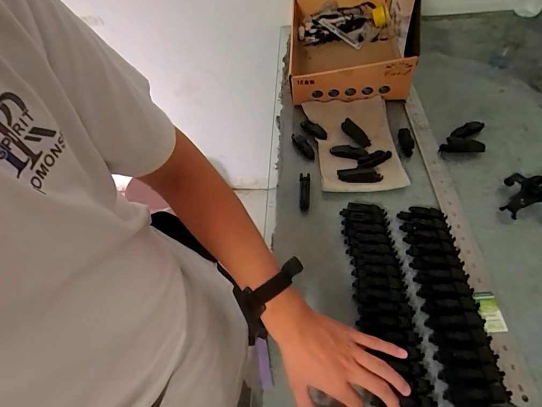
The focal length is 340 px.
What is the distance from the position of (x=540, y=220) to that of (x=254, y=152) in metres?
1.084

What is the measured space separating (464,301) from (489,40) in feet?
2.817

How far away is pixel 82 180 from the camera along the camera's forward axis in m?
0.280

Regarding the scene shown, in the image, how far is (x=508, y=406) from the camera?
441mm

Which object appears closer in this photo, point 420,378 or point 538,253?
point 420,378

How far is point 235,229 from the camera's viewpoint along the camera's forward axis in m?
0.411

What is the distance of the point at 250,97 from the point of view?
4.553ft

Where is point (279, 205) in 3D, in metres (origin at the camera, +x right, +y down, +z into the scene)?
(0.017, 0.004, 0.690)

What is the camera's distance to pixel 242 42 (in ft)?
4.083

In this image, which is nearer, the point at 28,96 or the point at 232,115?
the point at 28,96

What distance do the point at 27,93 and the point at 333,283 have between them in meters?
0.488

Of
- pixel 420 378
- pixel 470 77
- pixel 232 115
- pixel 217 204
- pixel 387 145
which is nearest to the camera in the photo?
pixel 217 204

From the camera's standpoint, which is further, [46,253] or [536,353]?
[536,353]

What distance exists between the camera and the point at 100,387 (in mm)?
270

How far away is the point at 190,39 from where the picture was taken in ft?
4.206

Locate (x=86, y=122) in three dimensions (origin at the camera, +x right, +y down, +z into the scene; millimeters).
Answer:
(-148, -65, 272)

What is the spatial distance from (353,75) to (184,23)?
2.553 ft

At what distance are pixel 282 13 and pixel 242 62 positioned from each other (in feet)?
0.850

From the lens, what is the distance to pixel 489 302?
53.2cm

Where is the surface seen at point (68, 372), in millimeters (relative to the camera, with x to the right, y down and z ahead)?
(-144, 120, 242)

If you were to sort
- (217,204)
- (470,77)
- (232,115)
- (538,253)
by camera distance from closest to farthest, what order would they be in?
(217,204) < (538,253) < (470,77) < (232,115)

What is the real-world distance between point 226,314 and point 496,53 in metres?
1.082

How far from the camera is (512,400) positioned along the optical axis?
448mm
